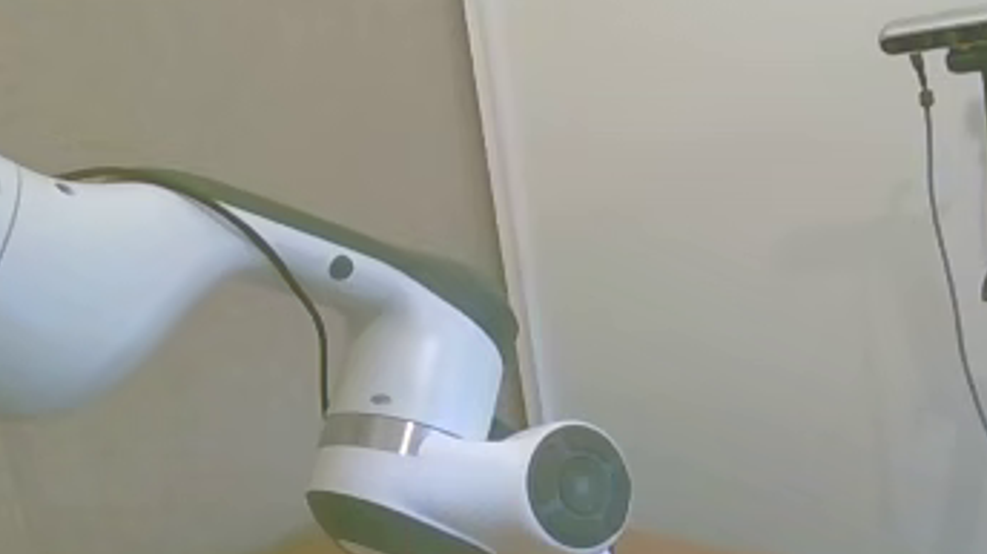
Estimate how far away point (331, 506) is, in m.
0.61
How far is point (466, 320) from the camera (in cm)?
64.7
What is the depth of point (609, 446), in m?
0.63
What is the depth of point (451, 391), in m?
0.63
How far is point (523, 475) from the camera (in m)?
0.60
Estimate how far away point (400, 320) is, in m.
0.64
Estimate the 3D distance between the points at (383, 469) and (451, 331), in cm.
8.9
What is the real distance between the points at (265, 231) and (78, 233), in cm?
10.5
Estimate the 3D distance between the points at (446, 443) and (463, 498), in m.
0.03
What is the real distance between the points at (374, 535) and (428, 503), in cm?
3.5
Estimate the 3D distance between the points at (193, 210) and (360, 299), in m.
0.12
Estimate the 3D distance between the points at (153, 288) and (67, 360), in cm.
5.1
